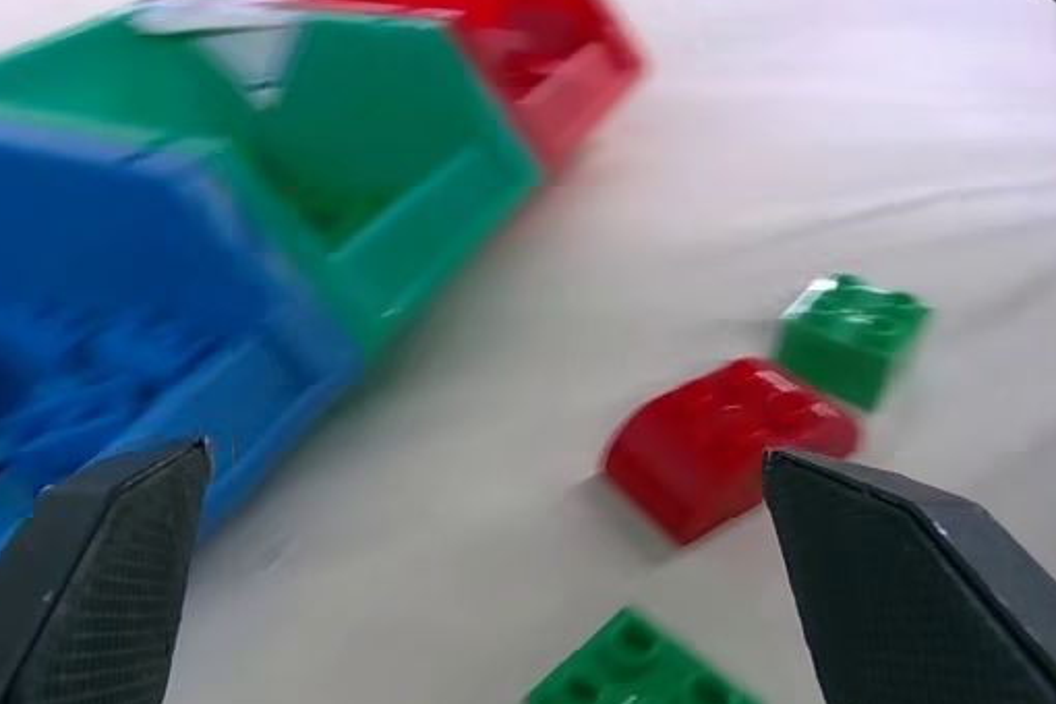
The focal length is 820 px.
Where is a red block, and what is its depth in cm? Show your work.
Pixel: (686, 458)
Edges: (627, 495), (814, 392)
Size in the image = sqrt((814 - 627)^2 + (495 - 392)^2) = 213 px
Actual size ≈ 5.4 cm
Depth = focal length * actual size / size in the image = 820 * 5.4 / 213 = 20.8 cm
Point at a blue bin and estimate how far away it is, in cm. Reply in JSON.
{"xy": [9, 303], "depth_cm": 26.1}
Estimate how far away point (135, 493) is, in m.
0.078
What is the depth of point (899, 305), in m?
0.237
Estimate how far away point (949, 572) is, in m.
0.069
